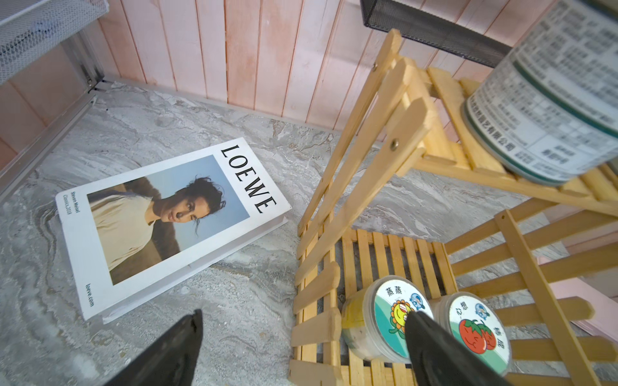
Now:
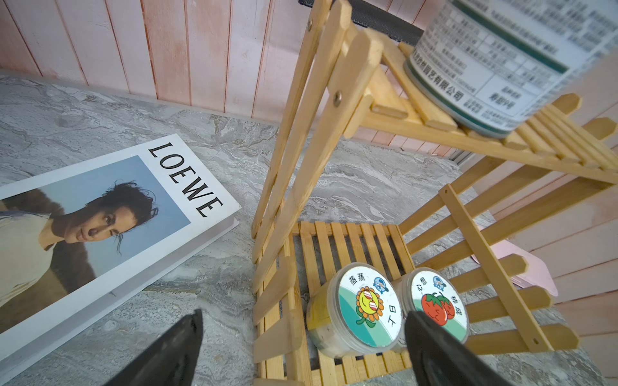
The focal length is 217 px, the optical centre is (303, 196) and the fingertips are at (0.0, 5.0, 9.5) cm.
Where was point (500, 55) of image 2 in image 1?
[554, 118]
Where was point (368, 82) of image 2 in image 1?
[422, 138]
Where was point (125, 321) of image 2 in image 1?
[195, 289]
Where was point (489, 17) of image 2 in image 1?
[546, 85]
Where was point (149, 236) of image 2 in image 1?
[218, 224]
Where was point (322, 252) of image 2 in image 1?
[361, 259]
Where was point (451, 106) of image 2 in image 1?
[502, 154]
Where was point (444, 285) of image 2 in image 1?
[488, 314]
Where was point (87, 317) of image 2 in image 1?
[171, 280]
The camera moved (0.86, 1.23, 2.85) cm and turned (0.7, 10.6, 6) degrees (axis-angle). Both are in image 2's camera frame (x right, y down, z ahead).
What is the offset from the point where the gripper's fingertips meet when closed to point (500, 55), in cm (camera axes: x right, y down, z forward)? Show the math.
In image 1: (554, 118)
Lens distortion: small
Without the rotation = (554, 118) rotated by (-0.7, -10.6, -6) degrees = (468, 114)
Parallax in y = 114 − 55 = 59 px
Pixels from centre = 114 − 196 = -82 px
Depth = (focal length × move down − pixels from centre × move ahead) / parallax = (217 × 1.23 − (-82) × 2.85) / 59 = (266.91 − (-233.7)) / 59 = 500.61 / 59 = 8.5 cm
Right of the camera ≈ 7.7 cm
Down from the camera ≈ -5.2 cm
From the fingertips = (right, down, depth) − fingertips = (7.7, -5.2, 8.5) − (0.0, 5.0, 9.5) = (7.7, -10.2, -1.0) cm
Between the fingers? no
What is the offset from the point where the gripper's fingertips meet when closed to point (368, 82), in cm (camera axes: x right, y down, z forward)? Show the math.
In image 1: (422, 138)
Lens distortion: small
Without the rotation = (422, 138) rotated by (-0.7, -10.6, -6) degrees = (368, 136)
Parallax in y = 136 − 82 = 54 px
Pixels from centre = 136 − 196 = -60 px
Depth = (focal length × move down − pixels from centre × move ahead) / parallax = (217 × 1.23 − (-60) × 2.85) / 54 = (266.91 − (-171)) / 54 = 437.91 / 54 = 8.1 cm
Right of the camera ≈ 2.4 cm
Down from the camera ≈ -4.0 cm
From the fingertips = (right, down, depth) − fingertips = (2.4, -4.0, 8.1) − (0.0, 5.0, 9.5) = (2.4, -9.0, -1.4) cm
Between the fingers? no
